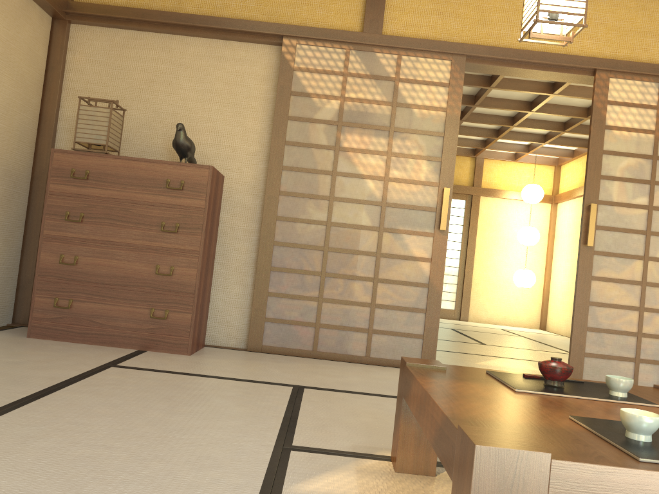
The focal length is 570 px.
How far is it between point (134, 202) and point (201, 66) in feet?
4.11

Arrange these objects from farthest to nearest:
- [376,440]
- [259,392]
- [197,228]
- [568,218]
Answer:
1. [568,218]
2. [197,228]
3. [259,392]
4. [376,440]

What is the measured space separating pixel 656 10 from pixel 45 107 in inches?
179

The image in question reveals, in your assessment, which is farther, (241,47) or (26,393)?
(241,47)

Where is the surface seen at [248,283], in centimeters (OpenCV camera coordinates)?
(-58, 27, 413)

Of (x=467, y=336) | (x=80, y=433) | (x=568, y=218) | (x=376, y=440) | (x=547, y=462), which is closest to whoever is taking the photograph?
(x=547, y=462)

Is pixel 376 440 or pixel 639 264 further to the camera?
pixel 639 264

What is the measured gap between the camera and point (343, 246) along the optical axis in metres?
4.04

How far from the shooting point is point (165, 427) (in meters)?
2.02

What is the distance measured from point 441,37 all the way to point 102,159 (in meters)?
2.54

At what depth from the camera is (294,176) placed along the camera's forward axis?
406cm

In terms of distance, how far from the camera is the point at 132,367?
2988 millimetres

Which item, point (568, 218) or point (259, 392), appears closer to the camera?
point (259, 392)

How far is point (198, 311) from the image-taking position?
11.9 ft

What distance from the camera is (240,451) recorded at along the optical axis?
186 cm

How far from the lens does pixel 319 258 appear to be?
404 cm

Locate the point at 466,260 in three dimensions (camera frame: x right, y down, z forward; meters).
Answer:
(2.40, 0.23, 10.00)

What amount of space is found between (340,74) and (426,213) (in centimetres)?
117

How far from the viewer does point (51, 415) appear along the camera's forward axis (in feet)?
6.63

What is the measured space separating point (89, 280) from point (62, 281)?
168 mm

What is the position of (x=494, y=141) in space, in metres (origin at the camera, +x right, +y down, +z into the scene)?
(2.58, -1.65, 8.93)

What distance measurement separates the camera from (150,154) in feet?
13.7

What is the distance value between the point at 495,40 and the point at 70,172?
3.10m
